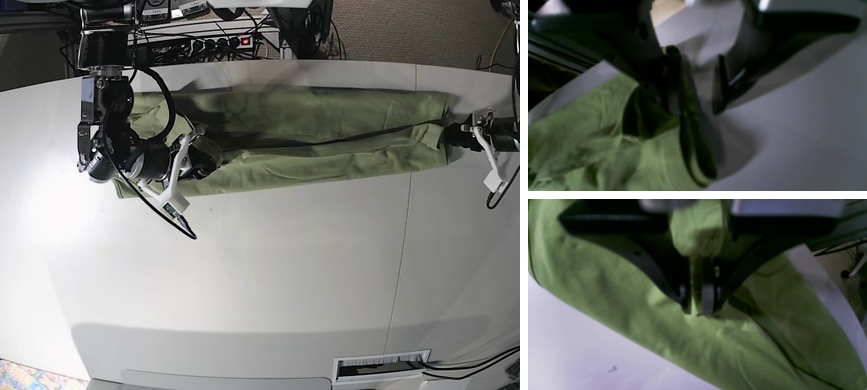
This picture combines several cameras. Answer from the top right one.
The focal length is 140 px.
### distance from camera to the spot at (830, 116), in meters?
Approximately 0.087 m.

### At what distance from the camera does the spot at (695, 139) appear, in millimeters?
It's roughly 116 mm from the lens.

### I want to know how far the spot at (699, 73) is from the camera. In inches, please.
5.6 in from the camera.

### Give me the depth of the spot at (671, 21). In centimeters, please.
That's 19.7 cm.

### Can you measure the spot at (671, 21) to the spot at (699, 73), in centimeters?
Somewhere around 10.1 cm.

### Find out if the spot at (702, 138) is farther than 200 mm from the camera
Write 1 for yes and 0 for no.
0

